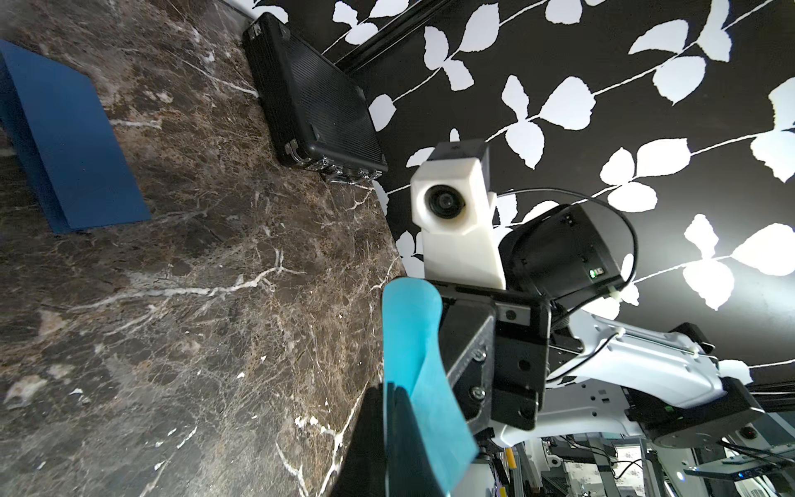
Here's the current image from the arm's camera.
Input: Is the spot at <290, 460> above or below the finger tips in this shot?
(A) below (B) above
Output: (A) below
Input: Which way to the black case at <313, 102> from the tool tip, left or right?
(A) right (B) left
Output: (B) left
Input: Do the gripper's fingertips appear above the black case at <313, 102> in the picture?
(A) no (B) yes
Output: (A) no
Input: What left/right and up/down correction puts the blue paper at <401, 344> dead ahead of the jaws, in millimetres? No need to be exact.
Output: right 4 mm, then up 14 mm
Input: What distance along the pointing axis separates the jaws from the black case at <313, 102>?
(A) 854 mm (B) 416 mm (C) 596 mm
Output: (B) 416 mm
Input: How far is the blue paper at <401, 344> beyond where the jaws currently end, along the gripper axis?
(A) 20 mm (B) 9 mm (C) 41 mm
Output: (B) 9 mm
